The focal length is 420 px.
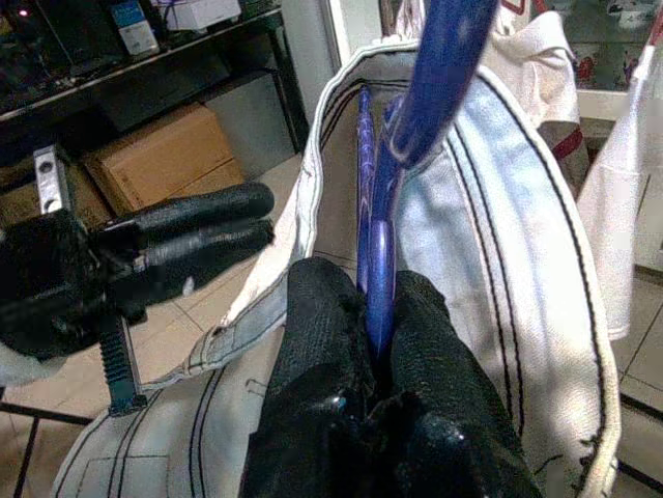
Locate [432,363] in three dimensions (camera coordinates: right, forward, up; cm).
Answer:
(1.5, 6.2, -1.7)

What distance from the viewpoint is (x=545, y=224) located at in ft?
0.356

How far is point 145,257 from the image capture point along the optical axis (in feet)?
0.607

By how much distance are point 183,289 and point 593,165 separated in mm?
439

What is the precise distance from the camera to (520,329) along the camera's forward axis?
0.370 ft

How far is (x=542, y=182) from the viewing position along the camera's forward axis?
110mm

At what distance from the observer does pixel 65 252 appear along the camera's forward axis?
6.40 inches

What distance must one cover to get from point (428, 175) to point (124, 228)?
0.445 feet

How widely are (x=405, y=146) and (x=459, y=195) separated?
0.075m

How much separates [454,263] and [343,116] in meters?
0.059

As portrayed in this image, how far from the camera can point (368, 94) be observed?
0.131 metres

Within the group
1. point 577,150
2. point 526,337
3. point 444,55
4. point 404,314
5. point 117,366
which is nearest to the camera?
point 444,55

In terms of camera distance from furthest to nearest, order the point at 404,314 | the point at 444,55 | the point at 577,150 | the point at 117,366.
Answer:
the point at 577,150, the point at 117,366, the point at 404,314, the point at 444,55

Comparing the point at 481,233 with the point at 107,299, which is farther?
the point at 107,299

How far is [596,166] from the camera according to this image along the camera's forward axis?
0.435 meters

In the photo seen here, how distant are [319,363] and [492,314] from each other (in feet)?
0.251

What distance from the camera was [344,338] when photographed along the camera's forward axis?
0.065 m

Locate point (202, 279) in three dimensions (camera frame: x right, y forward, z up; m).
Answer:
(-0.058, 0.191, -0.015)

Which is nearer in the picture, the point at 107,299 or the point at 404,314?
the point at 404,314

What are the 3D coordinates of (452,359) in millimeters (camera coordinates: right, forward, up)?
(18, 64, -17)

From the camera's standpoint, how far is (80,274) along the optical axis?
0.162 metres

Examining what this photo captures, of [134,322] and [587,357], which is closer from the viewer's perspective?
[587,357]

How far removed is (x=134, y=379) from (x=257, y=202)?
0.305 feet
